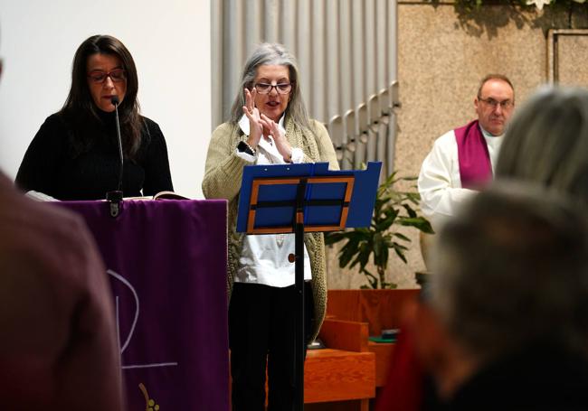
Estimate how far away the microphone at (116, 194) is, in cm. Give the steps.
Edge pixels: (117, 96), (114, 217)
Actual span parallel to the image plane ~ 34.2 cm
Span in the image = sqrt((117 - 114)**2 + (217 - 96)**2) = 121 px
Focal length ~ 1600 px
Distance = focal length * actual span / span in the image = 1600 * 34.2 / 121 = 452.2 cm
